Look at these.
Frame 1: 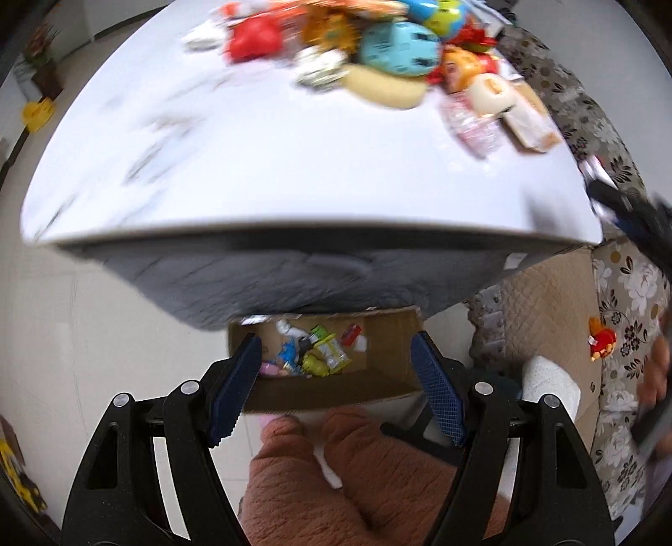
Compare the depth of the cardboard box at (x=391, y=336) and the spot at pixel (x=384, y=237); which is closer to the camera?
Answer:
spot at pixel (x=384, y=237)
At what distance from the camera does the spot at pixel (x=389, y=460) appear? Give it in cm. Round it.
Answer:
42
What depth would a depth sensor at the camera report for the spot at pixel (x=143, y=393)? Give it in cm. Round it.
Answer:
65
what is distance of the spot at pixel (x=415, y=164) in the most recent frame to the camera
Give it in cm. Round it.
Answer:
18
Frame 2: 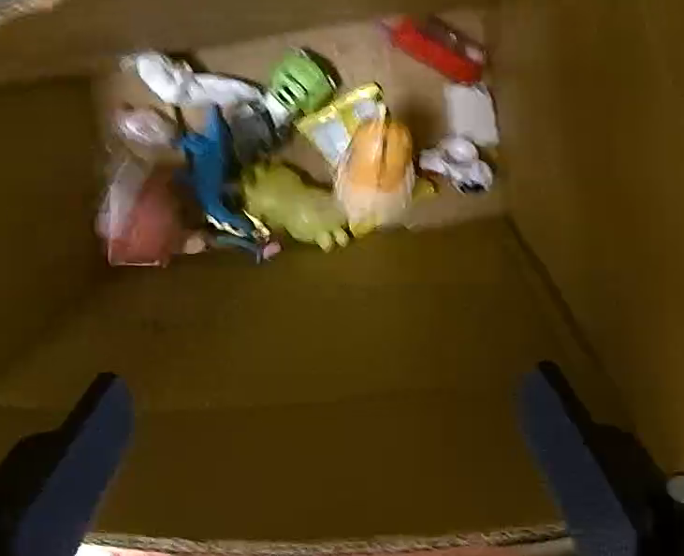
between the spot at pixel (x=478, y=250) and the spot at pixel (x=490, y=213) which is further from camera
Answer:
spot at pixel (x=490, y=213)
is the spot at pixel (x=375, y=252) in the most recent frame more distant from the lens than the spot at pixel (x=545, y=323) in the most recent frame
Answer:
Yes
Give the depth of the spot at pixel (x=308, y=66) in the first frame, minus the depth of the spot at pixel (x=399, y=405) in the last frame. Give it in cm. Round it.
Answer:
-8
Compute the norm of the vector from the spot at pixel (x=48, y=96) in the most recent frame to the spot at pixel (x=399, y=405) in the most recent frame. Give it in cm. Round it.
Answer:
38
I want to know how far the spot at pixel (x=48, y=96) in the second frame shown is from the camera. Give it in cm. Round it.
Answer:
41
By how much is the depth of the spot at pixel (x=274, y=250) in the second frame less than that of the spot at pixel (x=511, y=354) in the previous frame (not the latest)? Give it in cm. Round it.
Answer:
23
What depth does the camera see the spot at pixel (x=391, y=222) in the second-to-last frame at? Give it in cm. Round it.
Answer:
16
